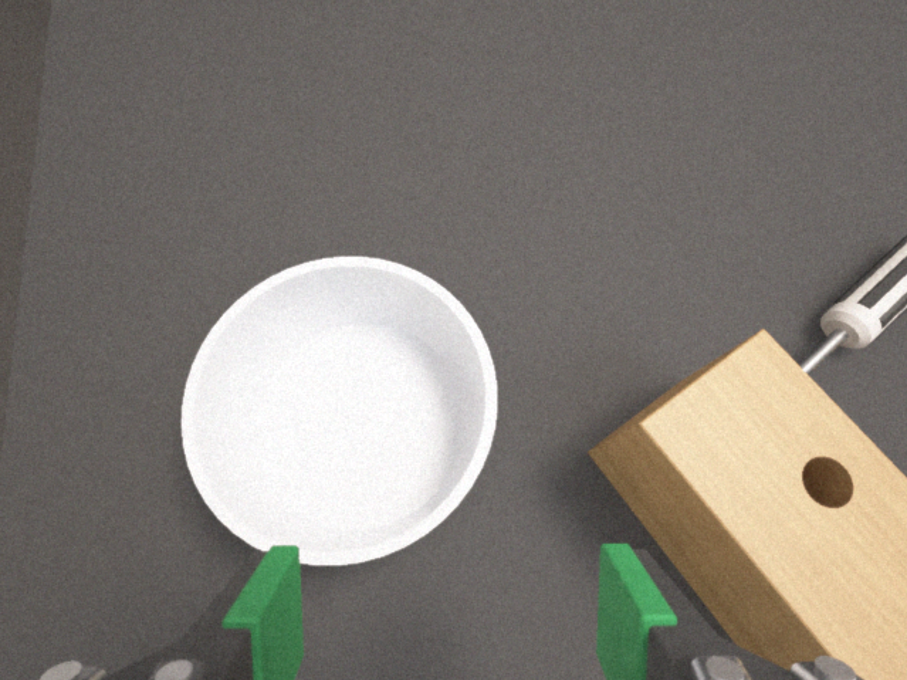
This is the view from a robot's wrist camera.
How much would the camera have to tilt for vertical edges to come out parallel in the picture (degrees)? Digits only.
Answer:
70
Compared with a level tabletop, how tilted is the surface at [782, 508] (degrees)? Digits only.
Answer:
0
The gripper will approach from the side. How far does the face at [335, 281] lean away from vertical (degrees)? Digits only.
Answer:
3
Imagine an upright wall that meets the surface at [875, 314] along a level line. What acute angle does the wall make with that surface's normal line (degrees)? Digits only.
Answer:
8
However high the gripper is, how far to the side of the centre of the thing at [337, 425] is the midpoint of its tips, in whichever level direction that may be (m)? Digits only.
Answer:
0.07
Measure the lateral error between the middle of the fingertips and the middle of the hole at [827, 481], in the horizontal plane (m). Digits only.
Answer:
0.12
